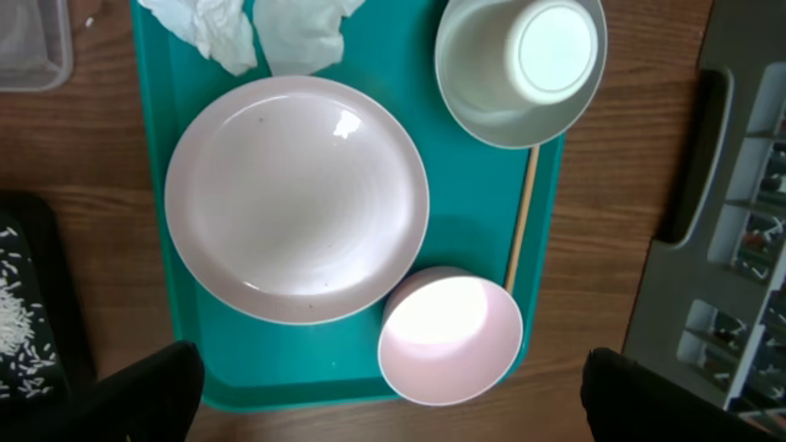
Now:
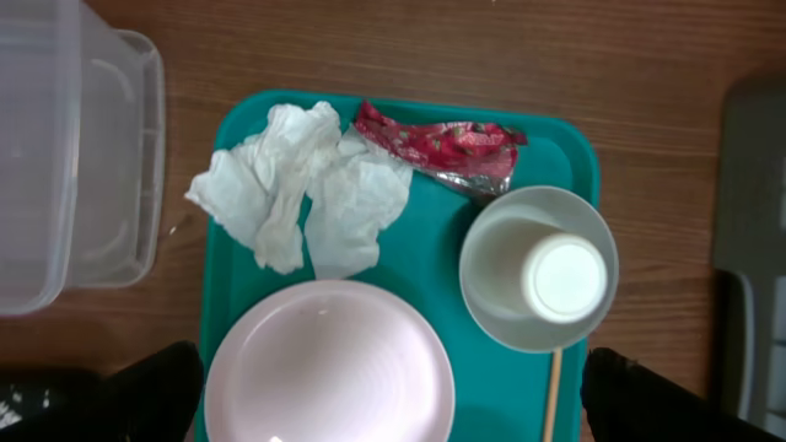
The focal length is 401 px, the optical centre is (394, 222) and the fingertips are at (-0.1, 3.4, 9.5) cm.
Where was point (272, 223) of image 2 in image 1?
[211, 5]
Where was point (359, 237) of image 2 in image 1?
[319, 26]
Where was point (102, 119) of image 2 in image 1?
out of view
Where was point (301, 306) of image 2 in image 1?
[260, 111]
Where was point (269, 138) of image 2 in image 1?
out of view
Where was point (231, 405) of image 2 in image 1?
[194, 215]
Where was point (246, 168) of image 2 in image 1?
out of view
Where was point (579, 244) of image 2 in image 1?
[569, 7]
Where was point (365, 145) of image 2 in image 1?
out of view
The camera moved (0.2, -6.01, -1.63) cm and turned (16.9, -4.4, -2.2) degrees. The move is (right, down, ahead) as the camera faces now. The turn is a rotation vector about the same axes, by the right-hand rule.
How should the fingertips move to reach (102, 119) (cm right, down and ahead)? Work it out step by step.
Same point in image 1: out of view, so can't triangulate
Depth ~ 24.7 cm
Right of the camera ~ -18.2 cm
Down from the camera ~ -6.4 cm
From the fingertips = (right, down, depth) - fingertips = (-18.2, -6.4, 24.7) - (-0.1, 3.4, 9.5) = (-18.1, -9.8, 15.2) cm
Would closing now pinch that exact spot? no
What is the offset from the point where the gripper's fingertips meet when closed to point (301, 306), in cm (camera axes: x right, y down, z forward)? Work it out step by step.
Same point in image 1: (260, 111)
Lens distortion: small
With the camera's turn undone = (260, 111) rotated by (-16.9, 4.4, 2.2) degrees = (300, 229)
Shift in y = 229 - 306 = -77 px
Pixels from centre = 229 - 222 = 7 px
Depth = (focal length * move down - pixels from centre * move ahead) / shift = (401 * (-6.01) - 7 * (-1.63)) / (-77) = (-2410.01 - (-11.41)) / (-77) = -2398.6 / (-77) = 31.2 cm
Right of the camera = (x - centre x) * depth / focal length = (301 - 394) * 31.2 / 401 = -7.2 cm
Down from the camera = (y - centre y) * depth / focal length = (306 - 222) * 31.2 / 401 = 6.5 cm
From the fingertips = (right, down, depth) - fingertips = (-7.2, 6.5, 31.2) - (-0.1, 3.4, 9.5) = (-7.1, 3.1, 21.7) cm
Would closing now pinch that exact spot? no
